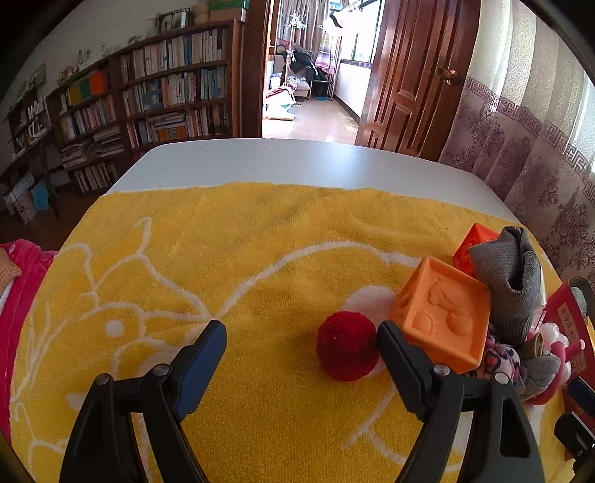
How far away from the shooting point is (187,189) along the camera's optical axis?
24.6 cm

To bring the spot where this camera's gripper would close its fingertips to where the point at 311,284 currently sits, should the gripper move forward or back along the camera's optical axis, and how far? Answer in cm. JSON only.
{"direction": "forward", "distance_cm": 4.3}

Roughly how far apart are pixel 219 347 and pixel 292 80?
424.7 cm

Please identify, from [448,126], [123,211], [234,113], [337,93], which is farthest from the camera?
[337,93]

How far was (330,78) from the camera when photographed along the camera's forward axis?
324.6 cm

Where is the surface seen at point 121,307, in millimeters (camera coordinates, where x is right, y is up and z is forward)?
(-143, -36, 138)

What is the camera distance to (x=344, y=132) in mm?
2429

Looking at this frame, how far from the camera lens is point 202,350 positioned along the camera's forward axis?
8.7 centimetres

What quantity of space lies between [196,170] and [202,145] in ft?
0.38

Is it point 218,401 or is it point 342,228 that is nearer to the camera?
point 218,401

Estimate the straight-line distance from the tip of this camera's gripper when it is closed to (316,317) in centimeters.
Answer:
2.7

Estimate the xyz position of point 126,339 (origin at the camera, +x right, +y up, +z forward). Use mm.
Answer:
(-126, -56, 122)

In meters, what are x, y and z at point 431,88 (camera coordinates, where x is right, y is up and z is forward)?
(0.581, 0.775, 0.677)

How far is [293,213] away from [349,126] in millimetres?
3071

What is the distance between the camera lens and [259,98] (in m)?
1.20

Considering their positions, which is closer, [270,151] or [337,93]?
[270,151]

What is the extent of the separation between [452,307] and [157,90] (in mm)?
1642

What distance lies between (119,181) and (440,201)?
0.51 metres

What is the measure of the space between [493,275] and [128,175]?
18.41 inches

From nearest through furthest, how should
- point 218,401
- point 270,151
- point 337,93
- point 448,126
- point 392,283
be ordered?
point 218,401 → point 392,283 → point 270,151 → point 448,126 → point 337,93

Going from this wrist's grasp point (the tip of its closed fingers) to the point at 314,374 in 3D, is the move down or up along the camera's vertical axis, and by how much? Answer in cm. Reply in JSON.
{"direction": "down", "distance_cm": 3.5}

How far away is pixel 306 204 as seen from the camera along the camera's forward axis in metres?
0.24

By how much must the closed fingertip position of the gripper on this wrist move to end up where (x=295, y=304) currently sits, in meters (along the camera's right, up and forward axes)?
(-0.004, 0.005, 0.029)

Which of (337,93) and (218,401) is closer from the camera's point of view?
(218,401)

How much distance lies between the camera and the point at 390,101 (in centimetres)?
100.6

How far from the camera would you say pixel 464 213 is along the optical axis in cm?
28.2

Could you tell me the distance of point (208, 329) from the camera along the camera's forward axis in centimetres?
10.3
